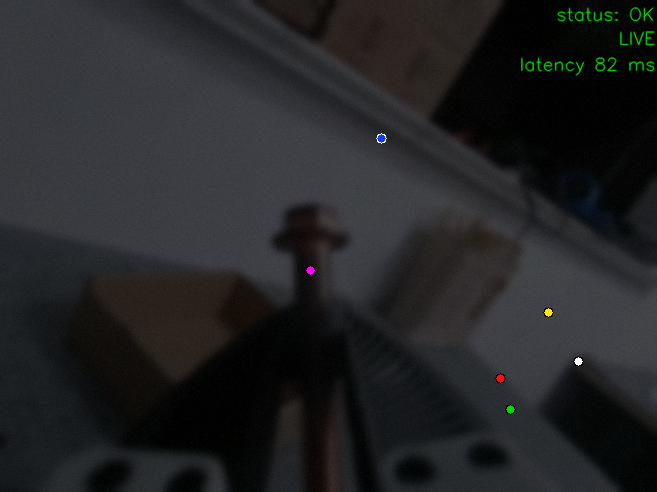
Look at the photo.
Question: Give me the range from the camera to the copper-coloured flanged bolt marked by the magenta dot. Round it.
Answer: The depth is 11 cm.

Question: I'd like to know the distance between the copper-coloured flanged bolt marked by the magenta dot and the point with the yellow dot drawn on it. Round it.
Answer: 91 cm

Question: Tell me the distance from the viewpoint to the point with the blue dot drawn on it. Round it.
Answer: The point with the blue dot drawn on it sits about 55 cm away.

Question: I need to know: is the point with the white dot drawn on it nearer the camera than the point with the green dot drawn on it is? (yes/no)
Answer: no

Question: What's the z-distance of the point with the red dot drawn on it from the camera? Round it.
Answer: Roughly 69 cm from the viewpoint.

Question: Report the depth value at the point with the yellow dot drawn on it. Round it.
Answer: 90 cm from the camera.

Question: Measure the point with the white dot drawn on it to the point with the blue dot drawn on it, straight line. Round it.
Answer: Roughly 87 cm in a straight line.

